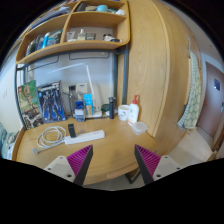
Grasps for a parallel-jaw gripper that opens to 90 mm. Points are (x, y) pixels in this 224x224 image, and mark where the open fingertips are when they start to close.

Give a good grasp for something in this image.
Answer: [[66, 133], [77, 128]]

